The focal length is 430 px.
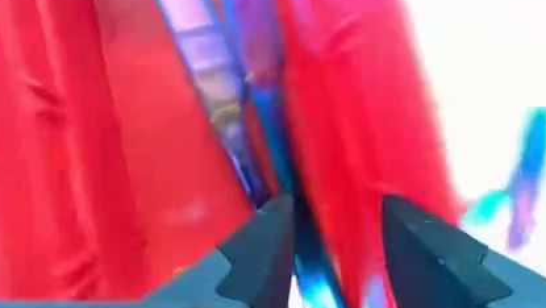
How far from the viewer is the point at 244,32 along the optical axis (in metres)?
0.182

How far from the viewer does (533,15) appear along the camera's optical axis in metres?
0.212

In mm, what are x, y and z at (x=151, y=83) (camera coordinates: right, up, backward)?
(-51, 30, -185)

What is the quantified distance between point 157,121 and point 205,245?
57mm

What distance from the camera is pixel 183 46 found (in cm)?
18.5

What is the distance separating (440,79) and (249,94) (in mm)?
97

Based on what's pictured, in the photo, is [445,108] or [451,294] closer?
[451,294]

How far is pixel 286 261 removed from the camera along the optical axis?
8.3cm

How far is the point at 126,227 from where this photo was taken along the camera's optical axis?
0.561ft

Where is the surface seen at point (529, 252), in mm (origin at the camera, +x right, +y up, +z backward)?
(129, -49, -206)

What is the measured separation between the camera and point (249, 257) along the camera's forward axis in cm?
7.0

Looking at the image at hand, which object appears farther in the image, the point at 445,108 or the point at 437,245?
the point at 445,108

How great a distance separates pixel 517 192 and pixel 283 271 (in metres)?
0.176

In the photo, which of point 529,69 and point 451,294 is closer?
point 451,294

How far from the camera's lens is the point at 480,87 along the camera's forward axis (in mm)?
208

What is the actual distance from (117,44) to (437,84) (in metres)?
0.150

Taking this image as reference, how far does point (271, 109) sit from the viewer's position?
0.180 meters

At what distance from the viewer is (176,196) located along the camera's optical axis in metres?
0.185

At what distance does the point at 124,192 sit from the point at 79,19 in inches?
2.76

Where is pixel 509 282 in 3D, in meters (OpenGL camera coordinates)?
(0.035, -0.019, -0.061)
